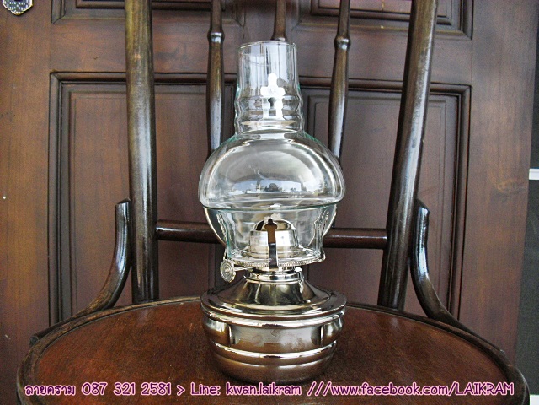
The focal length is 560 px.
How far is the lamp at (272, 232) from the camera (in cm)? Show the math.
Edge pixels: (272, 41), (272, 383)
Real size ≈ 28.0 cm
Size in the image = 383 - 41 = 342 px
Distance from the camera = focal length · real size / size in the image = 560 · 28.0 / 342 = 45.8 cm
